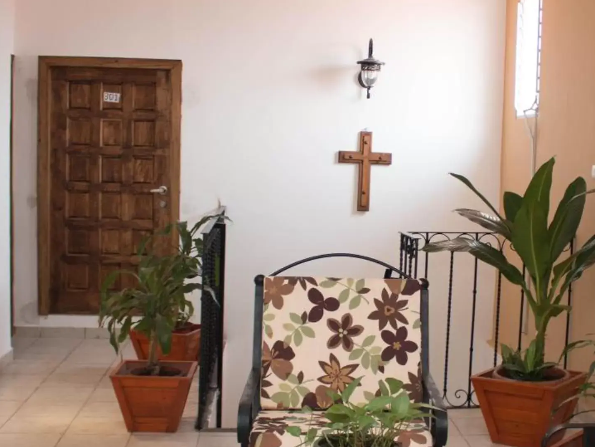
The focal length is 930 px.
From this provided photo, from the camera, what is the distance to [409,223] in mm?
7215

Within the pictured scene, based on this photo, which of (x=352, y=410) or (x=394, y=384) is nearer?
(x=352, y=410)

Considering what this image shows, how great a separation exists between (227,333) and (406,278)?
3788 mm

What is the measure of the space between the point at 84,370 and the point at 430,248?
269 centimetres

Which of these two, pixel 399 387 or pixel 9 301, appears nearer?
pixel 399 387

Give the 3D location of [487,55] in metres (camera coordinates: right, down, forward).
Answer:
(1.49, -1.31, 7.18)

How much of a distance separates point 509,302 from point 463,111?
5.01 feet

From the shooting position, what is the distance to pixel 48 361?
6.39m

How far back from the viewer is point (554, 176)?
19.3ft

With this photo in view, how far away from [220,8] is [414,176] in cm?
193

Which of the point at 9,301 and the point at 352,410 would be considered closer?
the point at 352,410

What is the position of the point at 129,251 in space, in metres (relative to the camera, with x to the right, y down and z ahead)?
(-1.27, 0.22, 7.32)

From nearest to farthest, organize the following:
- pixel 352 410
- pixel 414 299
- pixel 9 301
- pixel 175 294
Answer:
pixel 352 410
pixel 414 299
pixel 175 294
pixel 9 301

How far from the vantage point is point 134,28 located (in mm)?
7120

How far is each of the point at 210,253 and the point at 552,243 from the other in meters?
1.95

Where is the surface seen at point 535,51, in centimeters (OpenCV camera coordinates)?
(169, -123, 651)

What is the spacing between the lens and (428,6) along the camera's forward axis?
714 cm

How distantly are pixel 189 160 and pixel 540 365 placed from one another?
351cm

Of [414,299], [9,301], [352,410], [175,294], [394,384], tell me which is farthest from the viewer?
[9,301]

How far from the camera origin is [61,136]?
728cm

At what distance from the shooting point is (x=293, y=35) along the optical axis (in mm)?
7115

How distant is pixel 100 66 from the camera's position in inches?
282

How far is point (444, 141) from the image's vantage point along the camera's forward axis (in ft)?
23.7
